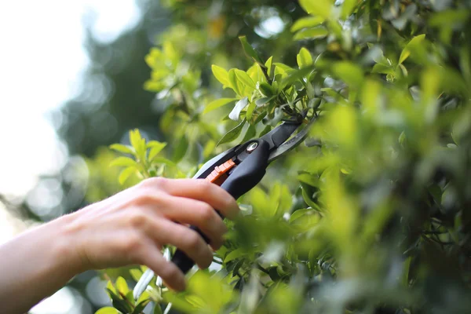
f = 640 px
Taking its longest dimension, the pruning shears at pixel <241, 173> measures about 194mm.
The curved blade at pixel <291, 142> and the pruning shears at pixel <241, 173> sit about 51mm from each other.
